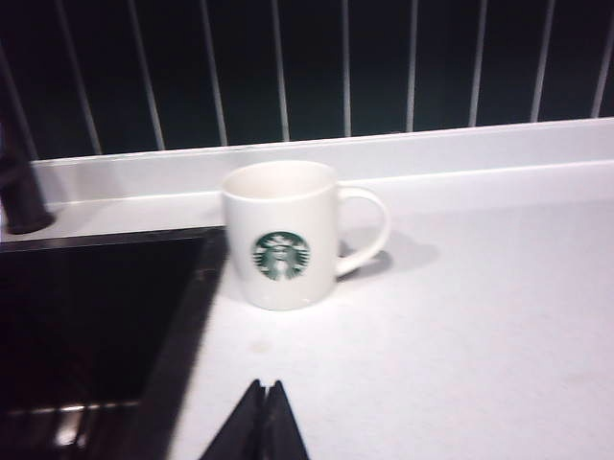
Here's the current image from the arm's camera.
Depth order question: does pixel <356, 84> come after the mug near <282, 234> going away from the camera? Return a boolean.

true

am i right that pixel <359, 361> is further from camera than pixel <70, 138>
Return a boolean.

false

The mug near <282, 234> from pixel <359, 361>, distance (centimeters)? Reply in plain English.

Roughly 10 centimeters in a straight line.

Between pixel <402, 274> and pixel <123, 418>, which is further from where the shot was taken? Reply in plain English.

Looks like pixel <123, 418>.

Is the separation between pixel <331, 395> and the camera under 60 centimeters? Return a boolean.

true

Find the distance between pixel <122, 218> and the camera. [centimeters] Reply in plain English.

I'd estimate 50 centimeters.

